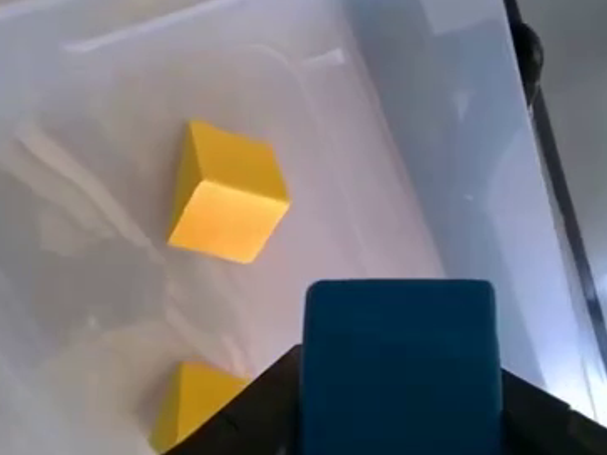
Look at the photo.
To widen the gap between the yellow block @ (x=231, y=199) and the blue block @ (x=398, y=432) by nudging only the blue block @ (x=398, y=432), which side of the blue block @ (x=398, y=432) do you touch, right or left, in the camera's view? left
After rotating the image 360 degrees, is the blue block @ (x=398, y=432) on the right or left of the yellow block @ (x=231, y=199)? right
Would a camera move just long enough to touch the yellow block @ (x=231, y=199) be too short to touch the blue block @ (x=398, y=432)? no
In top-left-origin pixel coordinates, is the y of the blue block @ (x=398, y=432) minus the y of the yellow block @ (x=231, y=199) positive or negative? positive
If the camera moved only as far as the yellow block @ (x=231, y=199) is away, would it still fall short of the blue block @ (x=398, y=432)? no
